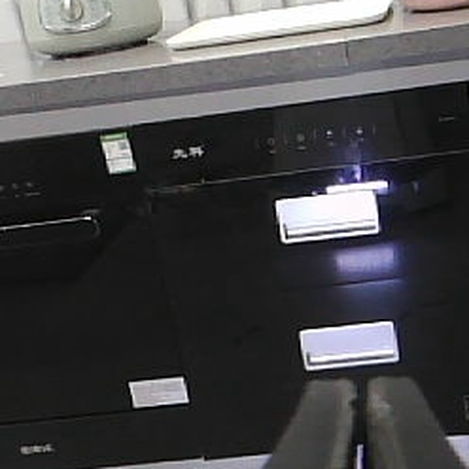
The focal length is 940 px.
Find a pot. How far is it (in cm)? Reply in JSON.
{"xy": [101, 8], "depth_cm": 162.1}
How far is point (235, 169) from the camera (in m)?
1.503
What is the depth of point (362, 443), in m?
0.099
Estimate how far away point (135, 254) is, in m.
1.563
